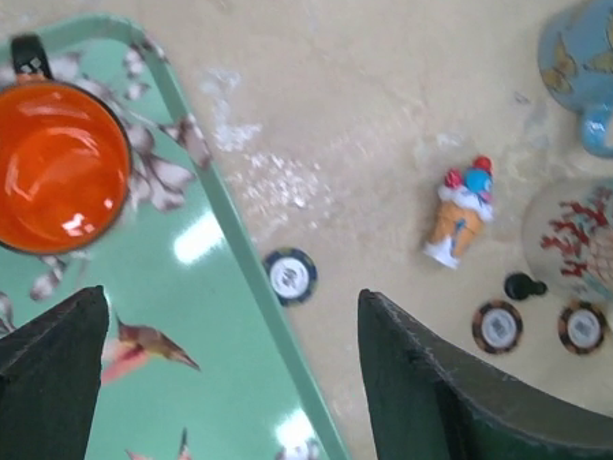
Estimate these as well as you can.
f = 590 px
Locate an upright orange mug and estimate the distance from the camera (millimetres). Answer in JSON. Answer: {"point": [41, 164], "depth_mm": 317}
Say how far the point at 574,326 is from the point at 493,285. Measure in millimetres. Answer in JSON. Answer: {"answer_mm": 71}
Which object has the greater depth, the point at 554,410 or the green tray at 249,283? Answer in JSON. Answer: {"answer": "green tray at 249,283"}
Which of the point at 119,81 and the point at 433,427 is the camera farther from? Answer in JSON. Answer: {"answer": "point at 119,81"}
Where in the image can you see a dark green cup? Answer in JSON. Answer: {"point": null}
